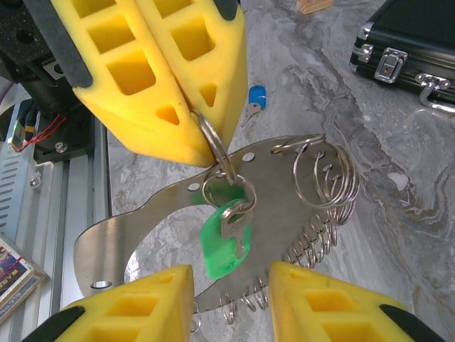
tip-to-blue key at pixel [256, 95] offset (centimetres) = 4 right, 1 up, 31 forward
